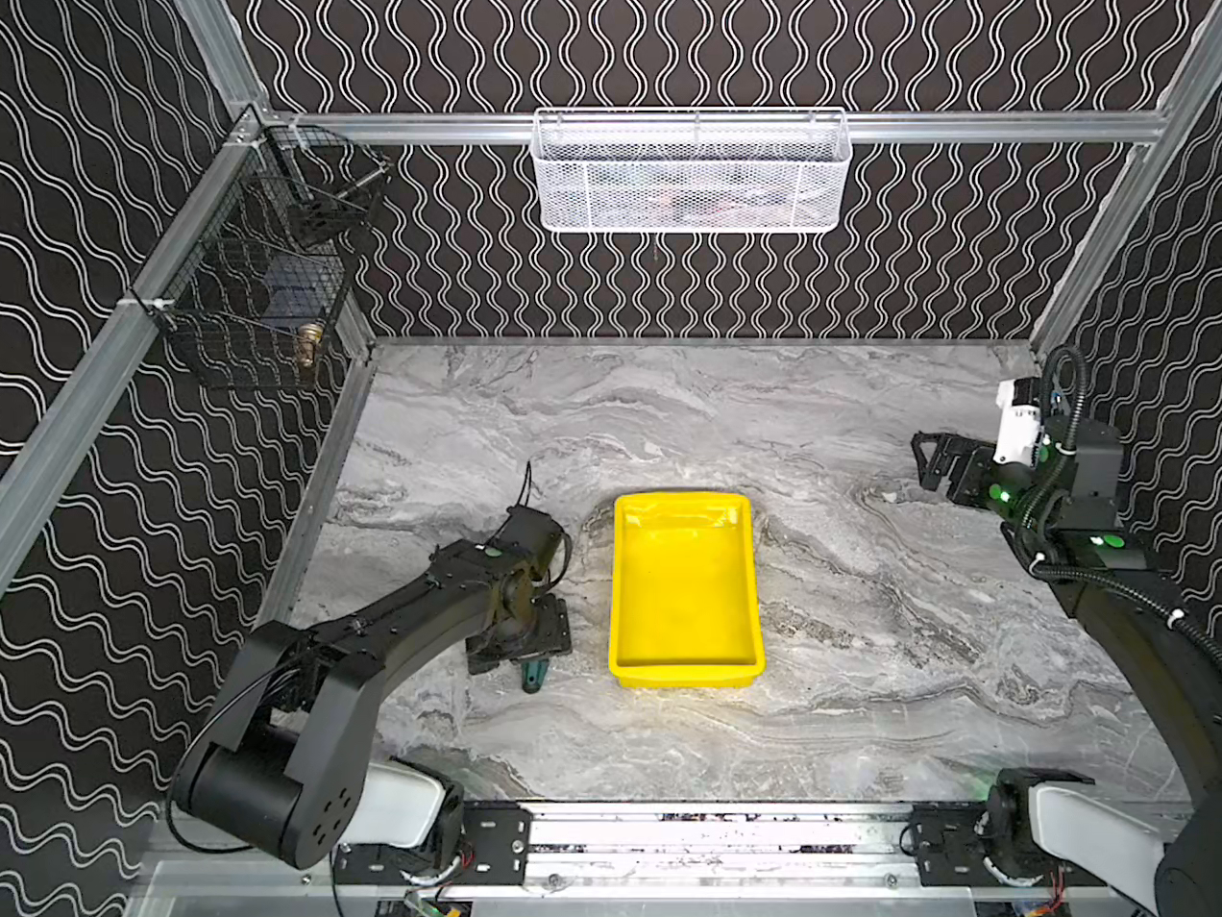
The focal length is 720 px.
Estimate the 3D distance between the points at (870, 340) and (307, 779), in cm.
108.4
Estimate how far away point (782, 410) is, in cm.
114.5
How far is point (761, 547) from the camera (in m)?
0.989
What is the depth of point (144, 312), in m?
0.707
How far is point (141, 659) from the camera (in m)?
0.753
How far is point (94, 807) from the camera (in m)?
0.684
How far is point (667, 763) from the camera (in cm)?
81.8
